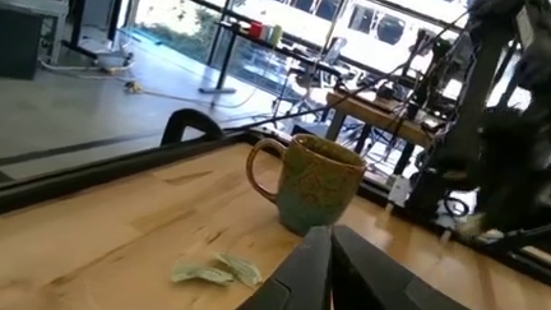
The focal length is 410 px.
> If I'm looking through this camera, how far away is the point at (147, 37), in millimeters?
Around 4961 mm
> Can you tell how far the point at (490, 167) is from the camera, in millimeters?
Around 461 mm
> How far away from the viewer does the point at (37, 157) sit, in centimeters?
Around 237.7 cm
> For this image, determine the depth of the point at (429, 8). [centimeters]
Around 409.8 cm
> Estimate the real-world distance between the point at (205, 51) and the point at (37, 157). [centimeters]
Around 274.3 cm
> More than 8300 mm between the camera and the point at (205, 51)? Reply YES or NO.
NO
